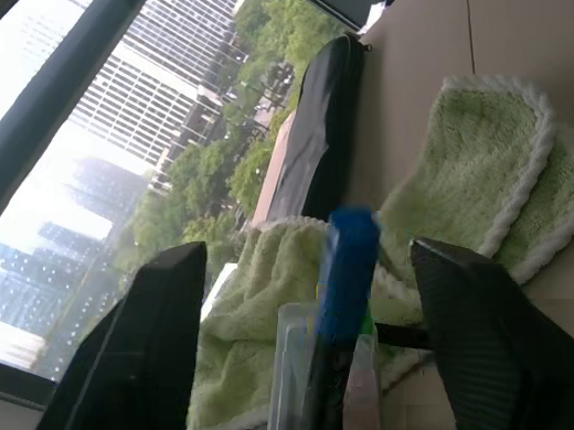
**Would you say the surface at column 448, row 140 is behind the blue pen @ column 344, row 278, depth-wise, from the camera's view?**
Yes

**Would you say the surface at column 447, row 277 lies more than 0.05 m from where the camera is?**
Yes

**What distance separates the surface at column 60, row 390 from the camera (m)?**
0.062

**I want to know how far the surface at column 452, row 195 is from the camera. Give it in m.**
0.267

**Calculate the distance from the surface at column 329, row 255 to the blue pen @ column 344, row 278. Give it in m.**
0.005

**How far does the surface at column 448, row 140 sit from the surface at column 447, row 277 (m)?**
0.222

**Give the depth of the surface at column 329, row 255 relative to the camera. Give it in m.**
0.089

